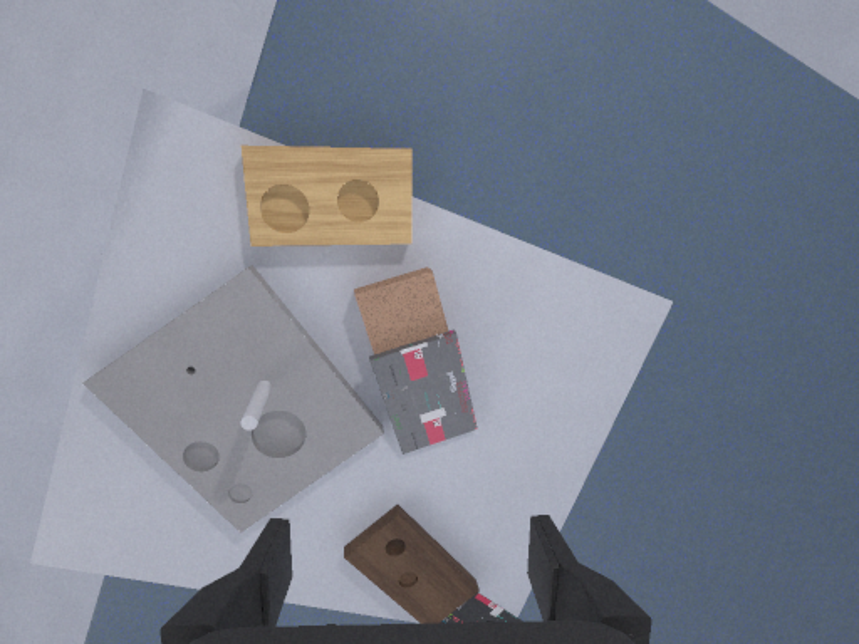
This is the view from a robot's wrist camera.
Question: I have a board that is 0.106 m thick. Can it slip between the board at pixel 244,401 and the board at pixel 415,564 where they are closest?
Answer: No.

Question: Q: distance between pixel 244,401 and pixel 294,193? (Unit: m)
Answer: 0.142 m.

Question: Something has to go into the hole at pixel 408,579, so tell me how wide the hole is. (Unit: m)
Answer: 0.015 m.

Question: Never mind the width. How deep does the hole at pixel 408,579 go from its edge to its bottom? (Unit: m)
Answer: 0.004 m.

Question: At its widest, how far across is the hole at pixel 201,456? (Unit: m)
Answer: 0.023 m.

